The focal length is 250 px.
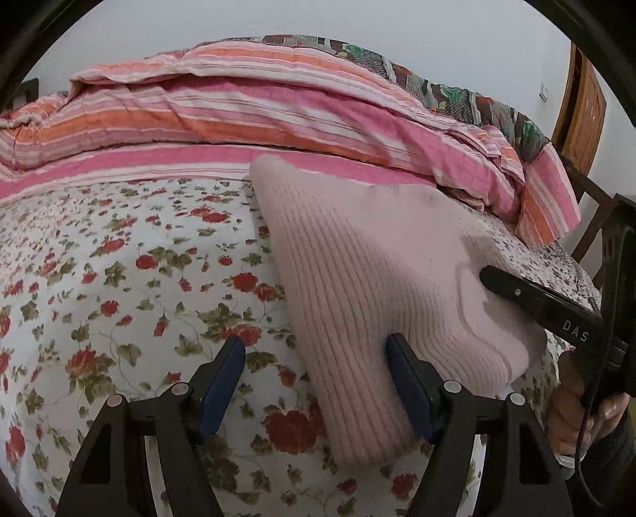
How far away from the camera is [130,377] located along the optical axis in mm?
90

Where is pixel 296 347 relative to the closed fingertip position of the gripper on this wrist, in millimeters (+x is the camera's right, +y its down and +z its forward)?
(-9, 4, 0)

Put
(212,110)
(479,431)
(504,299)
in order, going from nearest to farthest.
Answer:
(479,431), (504,299), (212,110)

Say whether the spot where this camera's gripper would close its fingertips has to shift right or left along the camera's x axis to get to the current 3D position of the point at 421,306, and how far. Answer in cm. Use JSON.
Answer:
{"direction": "right", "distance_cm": 6.0}

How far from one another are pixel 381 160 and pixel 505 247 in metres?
0.288

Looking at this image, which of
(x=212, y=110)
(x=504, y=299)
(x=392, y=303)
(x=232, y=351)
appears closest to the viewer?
(x=232, y=351)

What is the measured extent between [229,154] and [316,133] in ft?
0.463

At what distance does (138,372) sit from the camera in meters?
0.094

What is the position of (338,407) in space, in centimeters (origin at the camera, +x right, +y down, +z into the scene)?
(1.0, 5.4, 9.1)

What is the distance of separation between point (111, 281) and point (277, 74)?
0.350 metres

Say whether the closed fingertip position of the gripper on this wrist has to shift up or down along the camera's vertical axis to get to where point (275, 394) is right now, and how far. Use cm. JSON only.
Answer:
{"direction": "down", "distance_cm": 2.1}

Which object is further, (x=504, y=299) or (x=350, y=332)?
(x=504, y=299)

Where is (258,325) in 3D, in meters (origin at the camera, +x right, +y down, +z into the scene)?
(-0.032, 0.028, 0.138)

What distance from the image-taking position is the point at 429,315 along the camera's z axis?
126 mm

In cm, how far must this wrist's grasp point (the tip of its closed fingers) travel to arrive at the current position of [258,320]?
3.5

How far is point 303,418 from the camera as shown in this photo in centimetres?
9.9

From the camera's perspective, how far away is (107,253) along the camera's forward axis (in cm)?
14.5

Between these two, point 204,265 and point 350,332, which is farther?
point 204,265

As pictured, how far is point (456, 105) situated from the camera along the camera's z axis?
445 mm

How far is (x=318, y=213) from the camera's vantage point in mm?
159

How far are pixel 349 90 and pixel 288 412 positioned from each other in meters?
0.420

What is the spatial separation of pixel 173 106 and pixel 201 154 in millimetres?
101

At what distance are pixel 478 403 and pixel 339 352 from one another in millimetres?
64

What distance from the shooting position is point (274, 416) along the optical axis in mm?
97

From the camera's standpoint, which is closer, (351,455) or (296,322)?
(351,455)

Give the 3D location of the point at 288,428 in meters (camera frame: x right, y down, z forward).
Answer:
(-0.011, 0.068, 0.094)

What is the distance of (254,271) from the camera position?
0.571 ft
